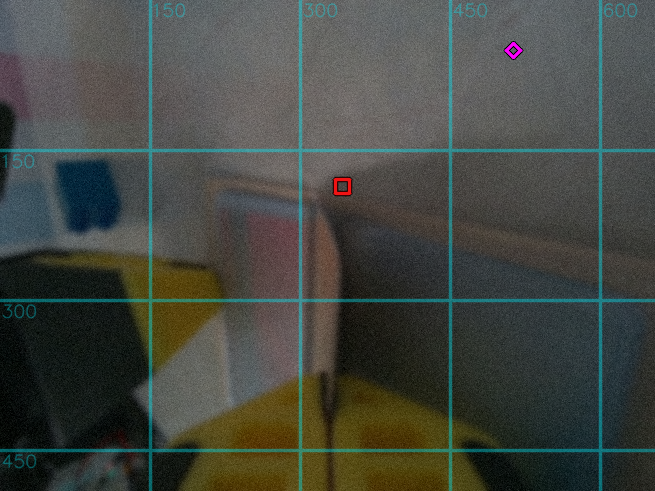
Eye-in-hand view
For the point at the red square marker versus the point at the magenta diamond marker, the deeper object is the point at the red square marker.
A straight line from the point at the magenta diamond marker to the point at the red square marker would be 52 mm long.
